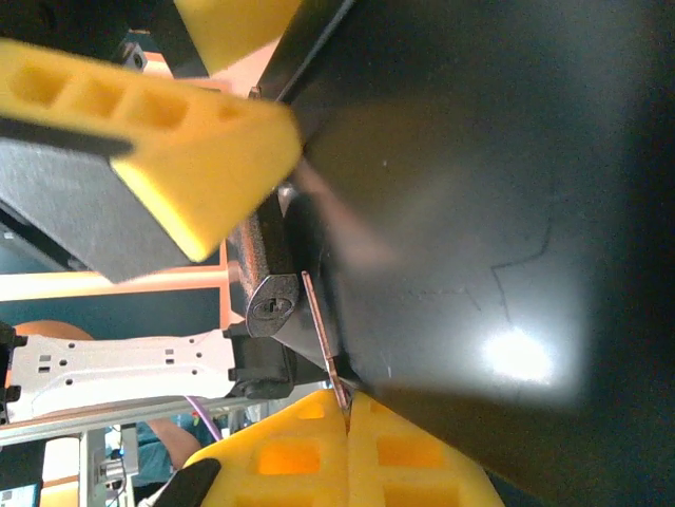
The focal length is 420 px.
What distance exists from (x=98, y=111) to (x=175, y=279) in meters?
0.711

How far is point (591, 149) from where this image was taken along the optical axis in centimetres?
3.8

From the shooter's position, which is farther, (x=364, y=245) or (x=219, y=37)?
(x=219, y=37)

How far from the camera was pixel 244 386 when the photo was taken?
457mm

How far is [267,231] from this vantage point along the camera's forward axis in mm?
112

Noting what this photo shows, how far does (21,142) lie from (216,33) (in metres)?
0.095

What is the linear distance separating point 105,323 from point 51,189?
73.5 centimetres

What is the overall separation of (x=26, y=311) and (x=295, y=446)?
0.777 meters

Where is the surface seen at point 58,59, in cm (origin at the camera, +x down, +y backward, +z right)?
(-4.0, -8.4, -5.7)

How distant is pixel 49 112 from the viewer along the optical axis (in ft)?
0.253

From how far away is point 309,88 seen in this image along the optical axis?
9.0cm

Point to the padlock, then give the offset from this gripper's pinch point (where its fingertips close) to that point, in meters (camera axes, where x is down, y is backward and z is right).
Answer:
(270,303), offset (-0.022, -0.022, -0.020)

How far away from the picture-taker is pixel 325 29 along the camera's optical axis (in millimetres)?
80

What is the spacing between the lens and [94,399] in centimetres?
39.4

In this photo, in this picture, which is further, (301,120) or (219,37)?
(219,37)

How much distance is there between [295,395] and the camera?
0.521m

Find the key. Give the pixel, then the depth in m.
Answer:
[323, 340], 0.103 m

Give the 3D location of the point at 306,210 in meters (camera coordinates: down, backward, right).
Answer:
(-0.012, -0.102, -0.008)

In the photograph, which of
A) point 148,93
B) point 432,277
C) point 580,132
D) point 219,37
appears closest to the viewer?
point 580,132
